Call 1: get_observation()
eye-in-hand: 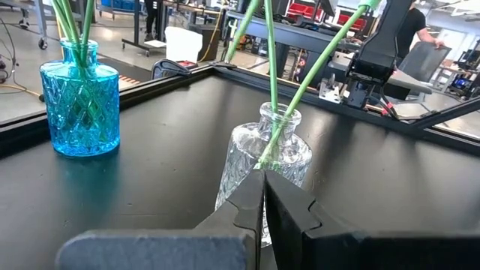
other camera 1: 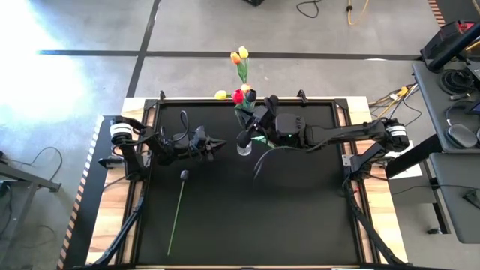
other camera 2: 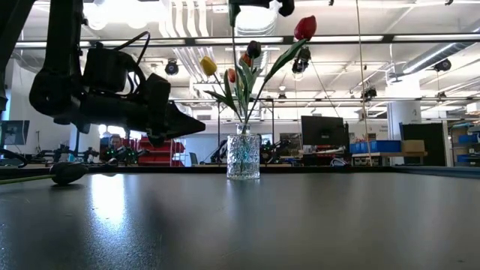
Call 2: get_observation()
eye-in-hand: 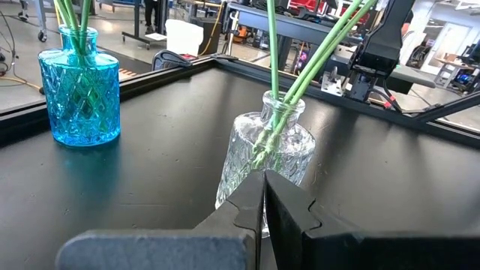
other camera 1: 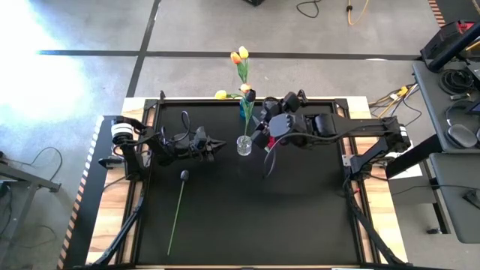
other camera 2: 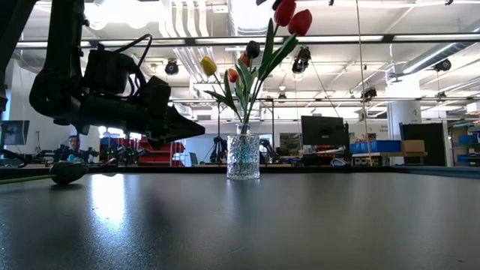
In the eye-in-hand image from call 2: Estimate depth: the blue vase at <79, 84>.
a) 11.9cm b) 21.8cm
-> b
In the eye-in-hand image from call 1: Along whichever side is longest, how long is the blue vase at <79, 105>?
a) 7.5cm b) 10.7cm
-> b
